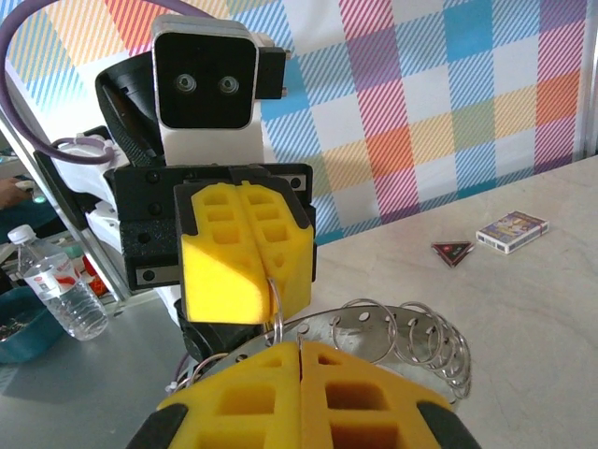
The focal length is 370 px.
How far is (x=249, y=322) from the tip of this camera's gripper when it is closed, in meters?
0.031

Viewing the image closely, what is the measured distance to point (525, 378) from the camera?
0.390 metres

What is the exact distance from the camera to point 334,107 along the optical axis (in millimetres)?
665

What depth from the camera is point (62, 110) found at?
0.609m

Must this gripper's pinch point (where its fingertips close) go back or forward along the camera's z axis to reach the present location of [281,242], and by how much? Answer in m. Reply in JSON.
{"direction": "forward", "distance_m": 0.041}

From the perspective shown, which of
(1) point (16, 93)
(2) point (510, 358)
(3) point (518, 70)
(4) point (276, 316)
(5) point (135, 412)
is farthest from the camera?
(3) point (518, 70)

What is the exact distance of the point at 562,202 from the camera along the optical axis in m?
0.628

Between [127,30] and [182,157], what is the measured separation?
51.7 cm

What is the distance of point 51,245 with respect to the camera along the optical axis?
62.3 cm

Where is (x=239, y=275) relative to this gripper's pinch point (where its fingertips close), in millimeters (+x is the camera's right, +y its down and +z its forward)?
(-19, -19, 26)

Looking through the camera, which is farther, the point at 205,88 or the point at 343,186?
the point at 343,186

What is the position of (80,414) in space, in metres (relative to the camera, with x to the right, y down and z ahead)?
(-0.304, 0.268, 0.517)

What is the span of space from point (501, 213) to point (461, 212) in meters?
0.067

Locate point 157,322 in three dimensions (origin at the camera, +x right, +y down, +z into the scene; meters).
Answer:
(-0.246, 0.173, 0.657)

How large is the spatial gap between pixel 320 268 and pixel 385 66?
0.376m

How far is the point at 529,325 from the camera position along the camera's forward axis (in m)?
0.443

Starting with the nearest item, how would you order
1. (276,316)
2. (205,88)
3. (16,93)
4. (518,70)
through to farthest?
(276,316) < (205,88) < (16,93) < (518,70)

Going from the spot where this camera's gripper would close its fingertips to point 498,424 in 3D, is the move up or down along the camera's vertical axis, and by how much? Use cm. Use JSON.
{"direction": "down", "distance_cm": 16.0}

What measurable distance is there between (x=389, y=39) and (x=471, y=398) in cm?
55.8

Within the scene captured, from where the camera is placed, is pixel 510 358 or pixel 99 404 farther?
pixel 99 404

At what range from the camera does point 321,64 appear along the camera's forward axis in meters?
0.629

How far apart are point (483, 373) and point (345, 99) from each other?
48.3cm

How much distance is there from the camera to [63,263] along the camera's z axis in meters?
0.616

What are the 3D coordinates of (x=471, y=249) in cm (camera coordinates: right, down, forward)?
(28.5, 3.8, 58.9)

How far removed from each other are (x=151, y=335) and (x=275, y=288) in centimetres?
58.9

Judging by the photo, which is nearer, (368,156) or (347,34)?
(347,34)

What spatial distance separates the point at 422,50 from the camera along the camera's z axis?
644 millimetres
